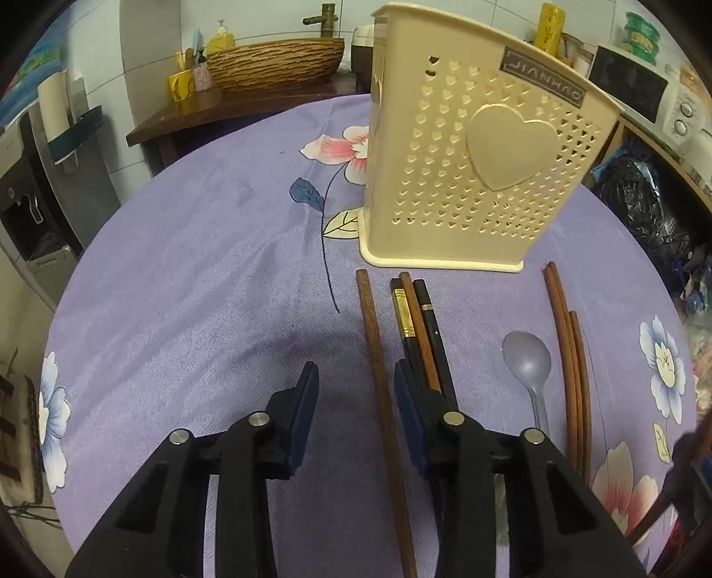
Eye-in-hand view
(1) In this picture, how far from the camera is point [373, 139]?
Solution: 13 cm.
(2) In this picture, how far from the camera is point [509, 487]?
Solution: 6 cm.
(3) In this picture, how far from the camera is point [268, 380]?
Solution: 13 cm.
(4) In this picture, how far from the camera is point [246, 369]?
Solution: 13 cm.
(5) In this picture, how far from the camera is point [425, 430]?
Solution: 8 cm.
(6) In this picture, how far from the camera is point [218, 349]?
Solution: 14 cm.
